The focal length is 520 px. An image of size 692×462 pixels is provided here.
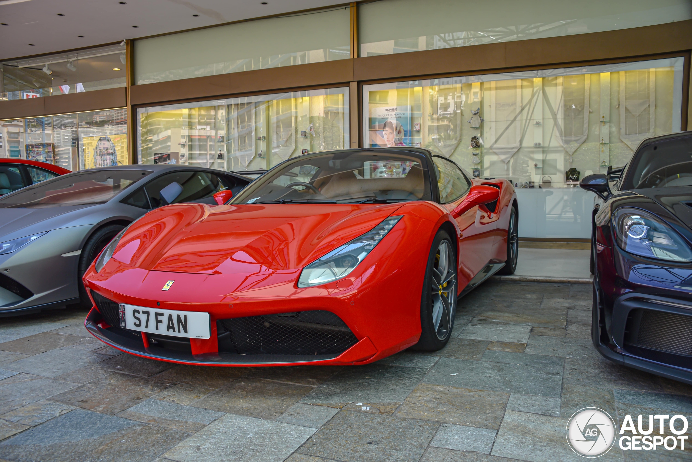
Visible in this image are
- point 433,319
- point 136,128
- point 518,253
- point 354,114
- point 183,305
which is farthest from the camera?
point 136,128

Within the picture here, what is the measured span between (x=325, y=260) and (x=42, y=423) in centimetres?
117

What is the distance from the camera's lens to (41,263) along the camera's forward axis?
3189mm

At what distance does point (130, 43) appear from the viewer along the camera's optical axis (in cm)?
968

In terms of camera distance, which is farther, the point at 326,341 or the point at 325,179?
the point at 325,179

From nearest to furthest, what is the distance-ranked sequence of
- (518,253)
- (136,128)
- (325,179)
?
1. (325,179)
2. (518,253)
3. (136,128)

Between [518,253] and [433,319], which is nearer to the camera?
[433,319]

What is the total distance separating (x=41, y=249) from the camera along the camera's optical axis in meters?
3.20

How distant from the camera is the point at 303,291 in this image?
1.96 meters

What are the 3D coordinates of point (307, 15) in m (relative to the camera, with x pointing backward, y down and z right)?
(-8.20, -3.41, -0.61)

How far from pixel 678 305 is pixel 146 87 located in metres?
9.44

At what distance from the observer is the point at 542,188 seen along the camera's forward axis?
7.18 m

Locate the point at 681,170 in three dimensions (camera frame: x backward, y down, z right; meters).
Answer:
(-2.84, -0.33, 1.85)

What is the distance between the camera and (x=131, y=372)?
236 centimetres

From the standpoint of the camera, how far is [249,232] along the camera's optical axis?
7.88ft

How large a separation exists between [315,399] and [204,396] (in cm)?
45

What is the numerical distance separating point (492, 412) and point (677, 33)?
6185 millimetres

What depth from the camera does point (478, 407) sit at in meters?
1.92

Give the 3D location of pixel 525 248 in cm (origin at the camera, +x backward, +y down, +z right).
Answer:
(-661, 23, 229)

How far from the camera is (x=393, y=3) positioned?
7.63m

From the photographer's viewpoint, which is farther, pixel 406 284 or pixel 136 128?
pixel 136 128

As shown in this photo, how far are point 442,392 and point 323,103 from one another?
21.8ft

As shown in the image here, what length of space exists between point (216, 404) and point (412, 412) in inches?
29.6
